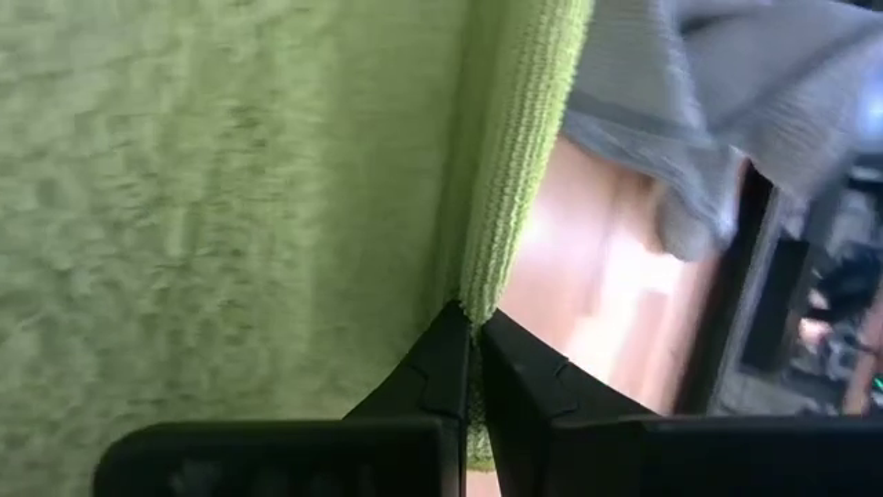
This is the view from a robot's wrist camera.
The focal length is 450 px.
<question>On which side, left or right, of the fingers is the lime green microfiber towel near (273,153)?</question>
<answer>left</answer>
